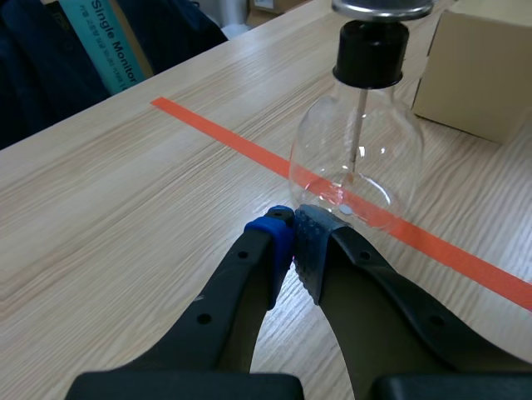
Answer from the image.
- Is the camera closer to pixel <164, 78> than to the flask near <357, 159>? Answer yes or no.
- No.
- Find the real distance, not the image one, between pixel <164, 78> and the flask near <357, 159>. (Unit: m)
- 0.367 m.
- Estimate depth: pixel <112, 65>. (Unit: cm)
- 49.3 cm.
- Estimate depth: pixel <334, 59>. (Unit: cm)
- 46.2 cm.
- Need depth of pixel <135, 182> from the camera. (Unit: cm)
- 32.0 cm.
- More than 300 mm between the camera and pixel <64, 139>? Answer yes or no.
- Yes.
